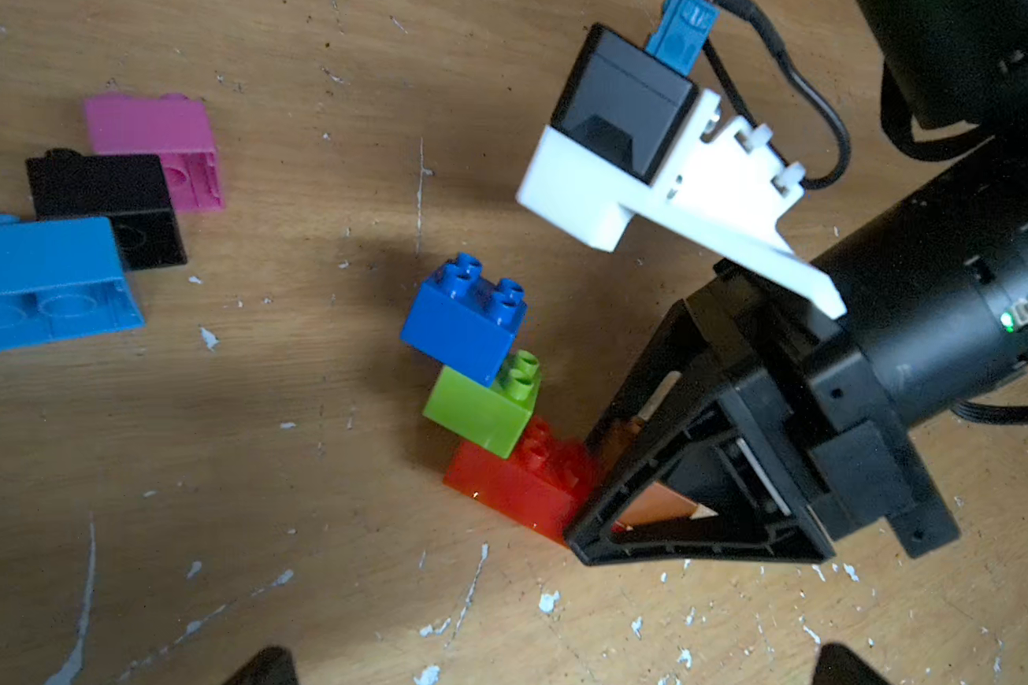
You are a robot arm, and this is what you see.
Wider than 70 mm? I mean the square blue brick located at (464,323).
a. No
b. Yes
a
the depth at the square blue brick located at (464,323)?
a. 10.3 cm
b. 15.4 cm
b
